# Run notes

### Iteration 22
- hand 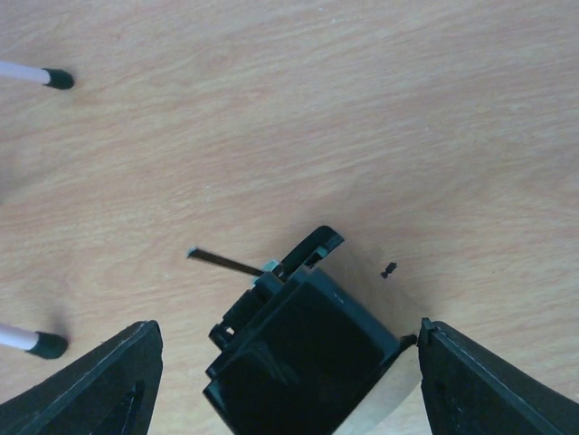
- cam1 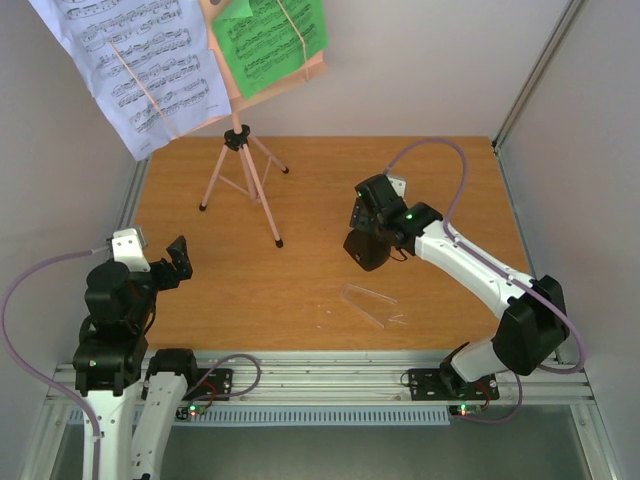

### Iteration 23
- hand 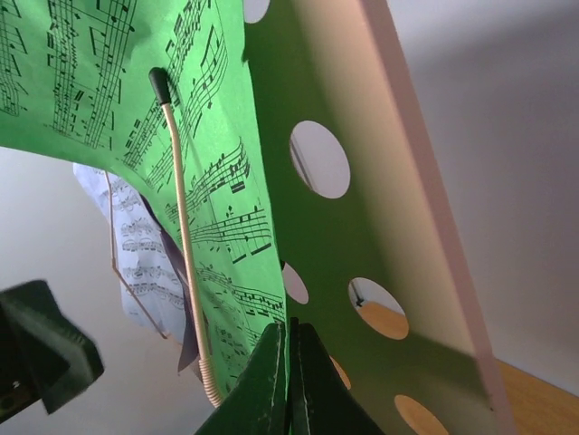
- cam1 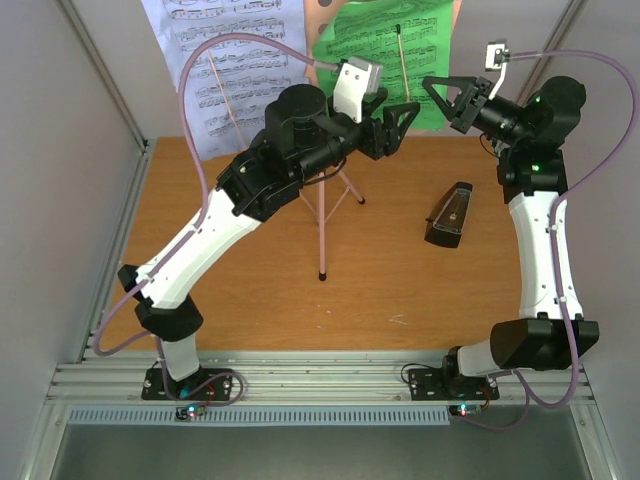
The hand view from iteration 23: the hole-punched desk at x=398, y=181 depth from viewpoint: 0.071 m.
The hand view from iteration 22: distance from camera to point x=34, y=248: 0.330 m.
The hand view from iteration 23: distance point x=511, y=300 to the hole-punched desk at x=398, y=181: 0.625 m.
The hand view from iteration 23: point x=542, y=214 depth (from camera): 0.457 m.
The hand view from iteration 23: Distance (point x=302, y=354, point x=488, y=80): 0.478 m.
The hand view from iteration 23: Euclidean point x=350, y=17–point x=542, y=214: 0.510 m.
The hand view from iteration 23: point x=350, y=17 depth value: 0.063 m.
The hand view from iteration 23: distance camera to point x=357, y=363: 0.120 m.
